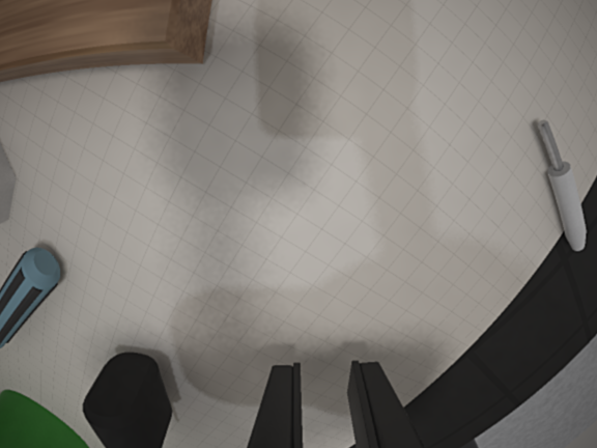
**Question:** Let me know the depth of the block at x=50, y=31.
**Answer:** about 4.5cm

**Question:** Check whether the distance from the camera to the charger at x=130, y=409 is below 6cm.
**Answer:** no

**Question:** Work out how far the plug at x=564, y=191 is from the camera's viewpoint.
**Answer:** about 7.8cm

